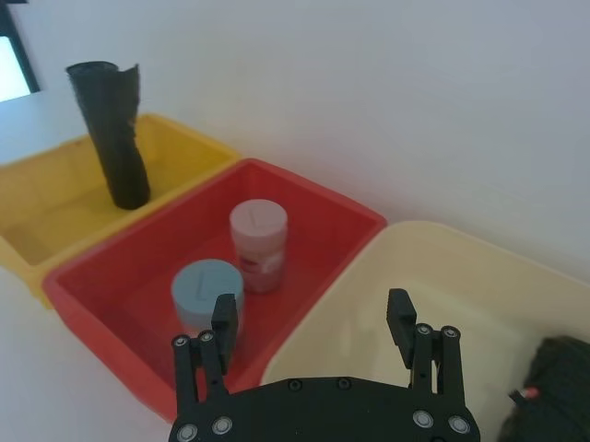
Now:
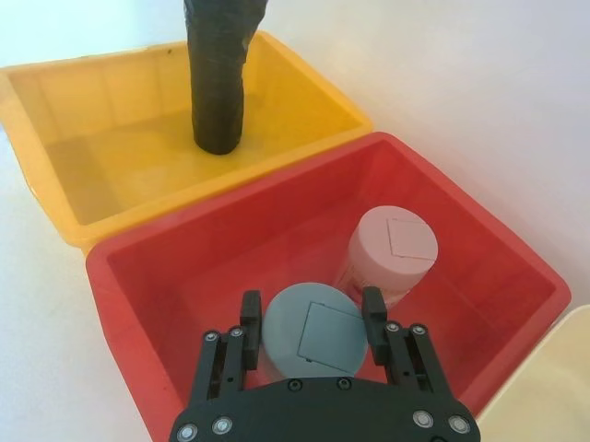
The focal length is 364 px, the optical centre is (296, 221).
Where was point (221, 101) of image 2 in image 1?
[125, 168]
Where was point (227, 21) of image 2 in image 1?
[111, 111]
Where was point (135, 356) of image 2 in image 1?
[87, 326]
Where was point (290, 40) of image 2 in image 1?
[178, 114]
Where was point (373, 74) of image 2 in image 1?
[241, 122]
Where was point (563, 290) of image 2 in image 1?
[384, 222]
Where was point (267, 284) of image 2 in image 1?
hidden
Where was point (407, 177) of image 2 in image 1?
[273, 183]
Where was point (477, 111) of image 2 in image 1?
[310, 127]
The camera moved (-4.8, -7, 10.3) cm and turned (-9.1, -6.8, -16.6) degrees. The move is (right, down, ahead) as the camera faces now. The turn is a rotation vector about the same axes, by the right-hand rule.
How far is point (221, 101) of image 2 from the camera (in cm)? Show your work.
Same point in image 1: (125, 168)
Lens distortion: small
Corrected for the turn = (125, 168) rotated by (9.1, 6.8, 16.6) degrees = (198, 70)
Shift in y = 70 - 101 = -31 px
Pixels from centre = 70 - 221 = -151 px
Depth = (focal length * move down - pixels from centre * move ahead) / shift = (364 * (-7) - (-151) * 10.3) / (-31) = (-2548 - (-1555.3)) / (-31) = -992.7 / (-31) = 32.0 cm
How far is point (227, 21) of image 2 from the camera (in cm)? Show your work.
Same point in image 1: (111, 111)
Lens distortion: small
Corrected for the turn = (111, 111) rotated by (9.1, 6.8, 16.6) degrees = (198, 7)
Shift in x = 198 - 227 = -29 px
Pixels from centre = 198 - 296 = -98 px
Depth = (focal length * move right - pixels from centre * move ahead) / shift = (364 * (-4.8) - (-98) * 10.3) / (-29) = (-1747.2 - (-1009.4)) / (-29) = -737.8 / (-29) = 25.4 cm
